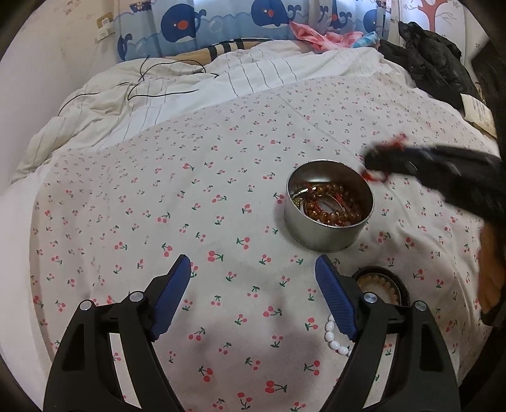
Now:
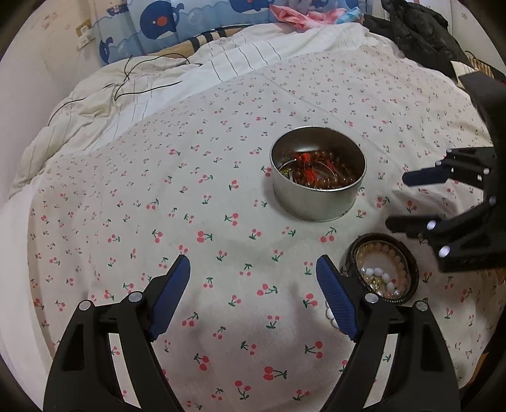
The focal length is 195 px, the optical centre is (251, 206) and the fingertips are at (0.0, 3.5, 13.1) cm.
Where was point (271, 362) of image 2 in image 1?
[273, 377]
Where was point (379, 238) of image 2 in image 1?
[377, 271]
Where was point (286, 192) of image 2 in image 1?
[296, 221]
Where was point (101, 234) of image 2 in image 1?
[107, 239]
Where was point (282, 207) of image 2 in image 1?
[291, 235]
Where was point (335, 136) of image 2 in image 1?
[347, 171]
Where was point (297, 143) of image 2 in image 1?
[311, 174]
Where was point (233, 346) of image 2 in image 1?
[238, 361]
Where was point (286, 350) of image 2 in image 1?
[287, 367]
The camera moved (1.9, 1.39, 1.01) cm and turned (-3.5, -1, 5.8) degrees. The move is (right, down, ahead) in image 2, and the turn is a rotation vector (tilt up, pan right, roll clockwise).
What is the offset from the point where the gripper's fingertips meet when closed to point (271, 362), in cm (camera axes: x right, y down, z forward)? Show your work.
Match in image 1: (273, 377)
Lens distortion: too large to triangulate
Estimated depth ≈ 11.9 cm
Right of the camera ≈ 1.6 cm
Down from the camera ≈ 12.5 cm
From the fingertips = (right, down, depth) - fingertips = (1.6, 12.5, 11.9) - (0.0, 3.5, 13.1) = (1.6, 9.0, -1.2) cm
Would closing now pinch that exact spot? no
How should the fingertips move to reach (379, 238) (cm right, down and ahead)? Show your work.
Match in image 1: (377, 271)
Lens distortion: too large to triangulate
Estimated depth ≈ 16.3 cm
Right of the camera ≈ 12.8 cm
Down from the camera ≈ 3.2 cm
From the fingertips = (right, down, depth) - fingertips = (12.8, 3.2, 16.3) - (0.0, 3.5, 13.1) = (12.8, -0.3, 3.2) cm
Would closing now pinch that exact spot? no
